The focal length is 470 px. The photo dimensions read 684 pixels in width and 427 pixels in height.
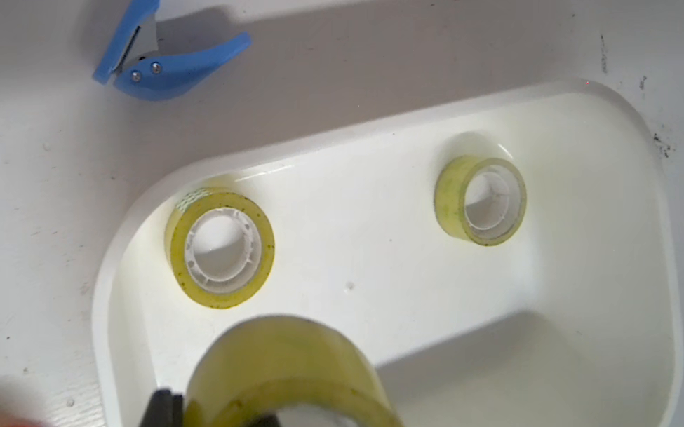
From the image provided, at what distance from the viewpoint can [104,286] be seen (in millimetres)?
143

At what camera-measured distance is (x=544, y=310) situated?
314 mm

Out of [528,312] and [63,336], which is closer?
[63,336]

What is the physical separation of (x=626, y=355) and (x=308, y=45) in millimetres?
204

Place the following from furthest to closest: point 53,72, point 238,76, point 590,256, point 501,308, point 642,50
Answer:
point 642,50 > point 501,308 > point 590,256 > point 238,76 > point 53,72

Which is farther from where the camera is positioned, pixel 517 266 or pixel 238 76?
pixel 517 266

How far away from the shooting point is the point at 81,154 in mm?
188

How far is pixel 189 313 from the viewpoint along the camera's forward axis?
0.730 feet

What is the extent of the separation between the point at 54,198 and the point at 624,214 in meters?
0.26

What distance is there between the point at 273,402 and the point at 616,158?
0.22m

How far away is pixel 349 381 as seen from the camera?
8.8cm

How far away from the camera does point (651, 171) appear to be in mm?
248

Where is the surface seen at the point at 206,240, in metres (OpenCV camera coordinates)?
(-0.065, 0.012, 0.220)

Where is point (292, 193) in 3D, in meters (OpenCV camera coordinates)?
(-0.026, -0.010, 0.238)

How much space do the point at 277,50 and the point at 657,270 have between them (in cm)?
19.2

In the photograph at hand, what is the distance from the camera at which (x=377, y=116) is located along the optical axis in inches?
10.06

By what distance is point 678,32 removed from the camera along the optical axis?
34.5 cm

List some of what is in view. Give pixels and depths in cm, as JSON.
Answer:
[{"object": "raised tape roll", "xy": [302, 383], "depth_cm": 8.4}]
